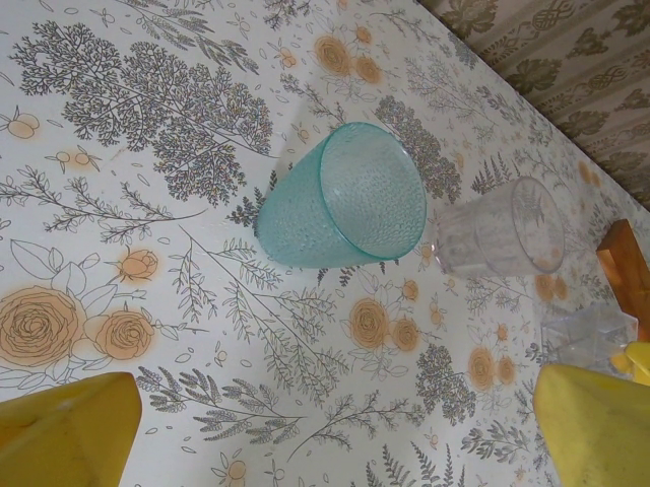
Tool tip moves 41 cm along its heading. Still short of the teal cup @ [340, 198] afterwards? Nope
Could you work out how far sideways the hand must move to line up with the teal cup @ [340, 198]? Answer in a sentence. With respect to the gripper tips, the lateral displacement of the teal cup @ [340, 198] is 0.6 cm to the right.
